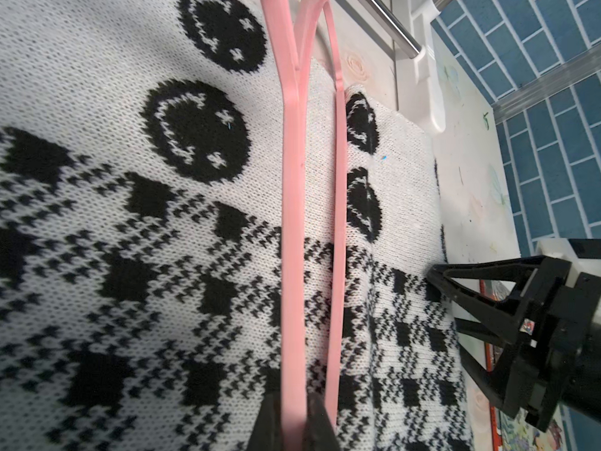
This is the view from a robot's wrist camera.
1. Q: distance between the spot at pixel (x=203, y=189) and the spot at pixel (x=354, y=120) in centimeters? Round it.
approx. 15 cm
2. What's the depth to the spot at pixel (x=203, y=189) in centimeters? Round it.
approx. 15 cm
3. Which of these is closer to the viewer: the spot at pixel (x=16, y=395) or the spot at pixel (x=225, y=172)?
the spot at pixel (x=16, y=395)
